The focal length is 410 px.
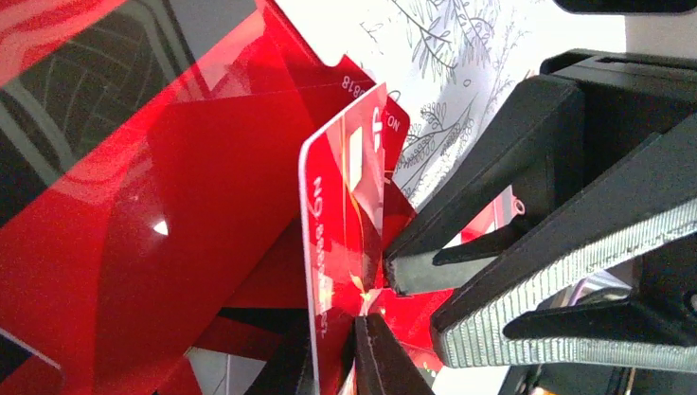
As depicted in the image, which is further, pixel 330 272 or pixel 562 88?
pixel 562 88

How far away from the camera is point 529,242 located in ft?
0.306

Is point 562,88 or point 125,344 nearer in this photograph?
point 125,344

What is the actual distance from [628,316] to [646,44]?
3.17 inches

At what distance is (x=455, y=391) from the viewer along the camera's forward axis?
23.6 cm

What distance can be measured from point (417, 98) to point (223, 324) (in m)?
0.077

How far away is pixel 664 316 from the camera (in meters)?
0.109

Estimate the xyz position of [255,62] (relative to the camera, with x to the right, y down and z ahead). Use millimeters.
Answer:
(-15, -22, 65)

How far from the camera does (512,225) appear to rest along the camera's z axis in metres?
0.147

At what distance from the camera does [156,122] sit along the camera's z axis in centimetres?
5.4

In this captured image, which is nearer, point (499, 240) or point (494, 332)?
point (494, 332)

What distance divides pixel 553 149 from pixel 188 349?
0.111 metres

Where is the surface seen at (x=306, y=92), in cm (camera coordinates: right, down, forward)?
(-0.8, -2.0, 7.6)

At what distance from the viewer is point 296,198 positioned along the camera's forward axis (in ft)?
0.268

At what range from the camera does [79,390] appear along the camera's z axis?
2.19 inches

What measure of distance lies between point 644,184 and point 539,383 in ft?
1.143

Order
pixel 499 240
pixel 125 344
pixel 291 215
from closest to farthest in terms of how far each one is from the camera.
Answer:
pixel 125 344
pixel 291 215
pixel 499 240

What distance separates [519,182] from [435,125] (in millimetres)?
38

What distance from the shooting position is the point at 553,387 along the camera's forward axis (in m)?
0.365

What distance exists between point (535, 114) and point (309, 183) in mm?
85

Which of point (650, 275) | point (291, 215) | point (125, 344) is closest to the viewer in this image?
point (125, 344)

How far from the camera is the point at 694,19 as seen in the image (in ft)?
0.360

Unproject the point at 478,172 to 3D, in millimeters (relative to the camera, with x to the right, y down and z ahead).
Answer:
(37, -7, 117)
